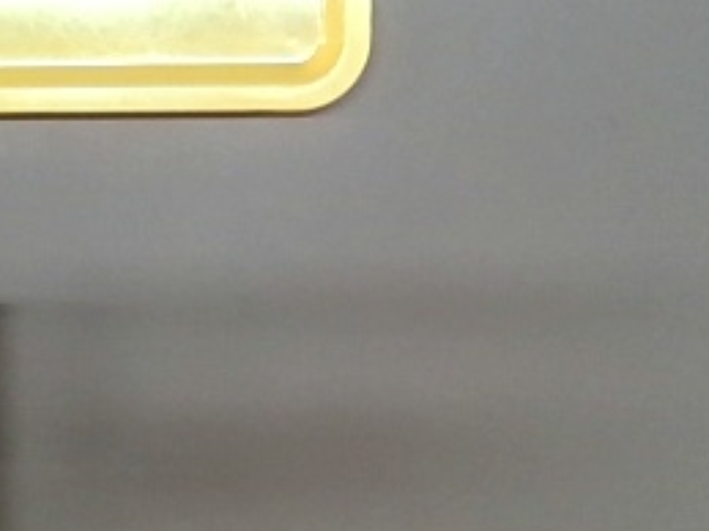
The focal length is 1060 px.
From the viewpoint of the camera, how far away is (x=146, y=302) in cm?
58.5

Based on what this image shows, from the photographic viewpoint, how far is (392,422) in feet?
2.001

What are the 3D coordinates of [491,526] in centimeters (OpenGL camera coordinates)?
(7.7, -15.0, -62.6)

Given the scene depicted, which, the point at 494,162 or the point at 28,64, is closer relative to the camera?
the point at 28,64

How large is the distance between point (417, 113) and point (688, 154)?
14.9 centimetres

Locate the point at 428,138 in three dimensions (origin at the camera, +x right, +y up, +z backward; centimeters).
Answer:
(3.8, 6.9, -58.8)

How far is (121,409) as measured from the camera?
59.2cm

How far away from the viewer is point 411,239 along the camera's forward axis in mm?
595

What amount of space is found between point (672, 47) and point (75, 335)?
361 mm

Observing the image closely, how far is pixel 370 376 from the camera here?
60.5 cm

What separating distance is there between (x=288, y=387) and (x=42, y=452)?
0.147 m

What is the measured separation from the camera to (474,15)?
581 millimetres

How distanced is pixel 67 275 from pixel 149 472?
12.3 centimetres

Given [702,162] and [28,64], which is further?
[702,162]

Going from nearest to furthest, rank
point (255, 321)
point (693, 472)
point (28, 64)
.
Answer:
point (28, 64) < point (255, 321) < point (693, 472)

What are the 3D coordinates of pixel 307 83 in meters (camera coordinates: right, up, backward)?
(-0.025, 0.095, -0.553)

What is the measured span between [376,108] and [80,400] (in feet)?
0.764

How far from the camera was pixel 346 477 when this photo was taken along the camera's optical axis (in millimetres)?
612

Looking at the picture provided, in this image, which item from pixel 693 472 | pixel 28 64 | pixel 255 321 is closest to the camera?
pixel 28 64

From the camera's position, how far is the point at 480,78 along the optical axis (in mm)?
586

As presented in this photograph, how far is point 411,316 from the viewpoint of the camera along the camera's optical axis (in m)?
0.602

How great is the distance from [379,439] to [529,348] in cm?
9.8

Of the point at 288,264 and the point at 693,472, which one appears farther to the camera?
the point at 693,472
